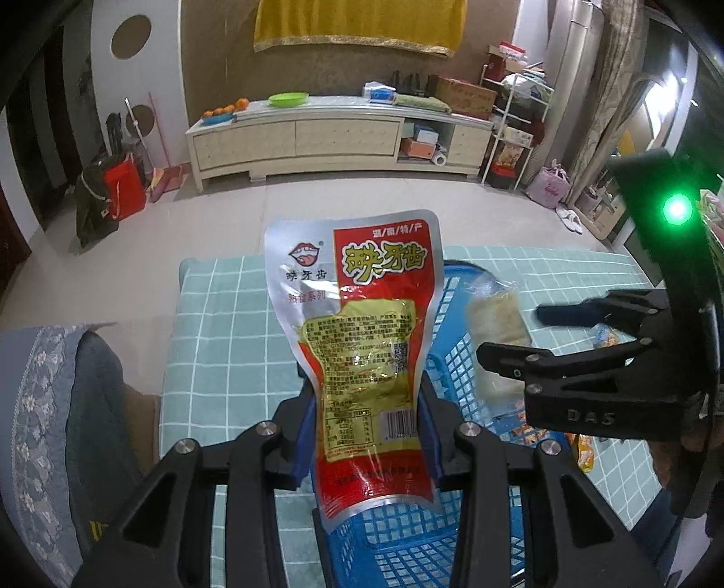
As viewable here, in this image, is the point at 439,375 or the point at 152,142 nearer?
the point at 439,375

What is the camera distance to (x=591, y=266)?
454 mm

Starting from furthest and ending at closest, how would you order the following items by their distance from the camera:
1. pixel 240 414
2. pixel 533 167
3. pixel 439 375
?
pixel 533 167 > pixel 439 375 > pixel 240 414

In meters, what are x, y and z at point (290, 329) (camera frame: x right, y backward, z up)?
(-0.027, -0.102, -0.008)

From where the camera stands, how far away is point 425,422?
0.283 feet

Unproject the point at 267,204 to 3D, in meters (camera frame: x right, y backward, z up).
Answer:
(-0.421, -1.103, 0.454)

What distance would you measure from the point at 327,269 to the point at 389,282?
0.079 feet

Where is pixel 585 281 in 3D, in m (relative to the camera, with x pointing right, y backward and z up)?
(0.438, -0.418, 0.053)

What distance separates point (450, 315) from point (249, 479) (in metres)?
0.23

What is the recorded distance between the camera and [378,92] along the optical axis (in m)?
1.06

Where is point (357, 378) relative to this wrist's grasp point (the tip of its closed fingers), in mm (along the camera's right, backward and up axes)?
(-2, 30, 9)

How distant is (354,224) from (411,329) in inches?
1.84

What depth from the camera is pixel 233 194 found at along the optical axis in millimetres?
1146

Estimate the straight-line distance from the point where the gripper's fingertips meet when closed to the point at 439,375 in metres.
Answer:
0.18

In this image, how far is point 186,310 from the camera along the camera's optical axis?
310mm

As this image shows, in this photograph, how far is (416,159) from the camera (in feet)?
4.29

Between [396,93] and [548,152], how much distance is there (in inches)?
38.70

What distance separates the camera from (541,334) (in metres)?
0.33

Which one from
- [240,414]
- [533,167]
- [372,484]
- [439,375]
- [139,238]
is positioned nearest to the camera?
[372,484]

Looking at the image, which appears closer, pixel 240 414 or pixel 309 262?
pixel 309 262

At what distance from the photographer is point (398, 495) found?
0.09 m

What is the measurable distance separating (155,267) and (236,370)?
0.94m

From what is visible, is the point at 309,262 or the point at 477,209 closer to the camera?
the point at 309,262

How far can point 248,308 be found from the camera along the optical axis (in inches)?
12.69

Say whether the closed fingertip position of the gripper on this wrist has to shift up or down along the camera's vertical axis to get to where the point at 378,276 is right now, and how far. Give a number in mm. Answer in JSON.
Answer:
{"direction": "up", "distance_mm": 47}

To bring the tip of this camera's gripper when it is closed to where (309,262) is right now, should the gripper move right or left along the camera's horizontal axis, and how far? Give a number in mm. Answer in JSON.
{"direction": "left", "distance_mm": 20}

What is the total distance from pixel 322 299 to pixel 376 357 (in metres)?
0.03
